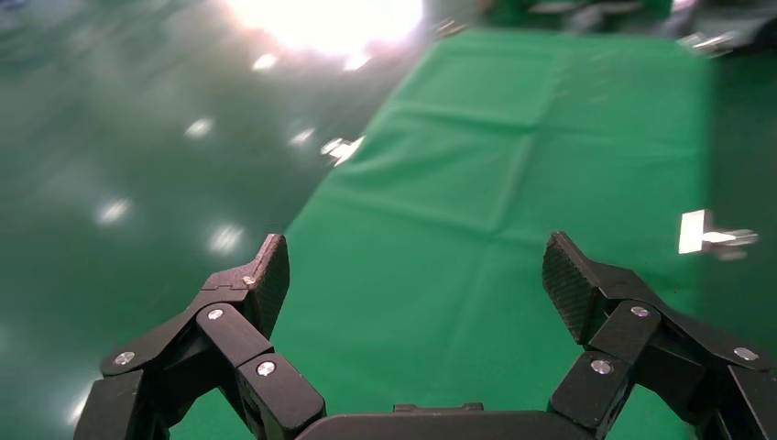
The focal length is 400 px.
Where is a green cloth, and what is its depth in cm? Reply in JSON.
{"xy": [535, 137], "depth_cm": 70.8}
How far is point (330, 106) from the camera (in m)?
0.827
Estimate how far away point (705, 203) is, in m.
0.575
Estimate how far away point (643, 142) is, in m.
0.660
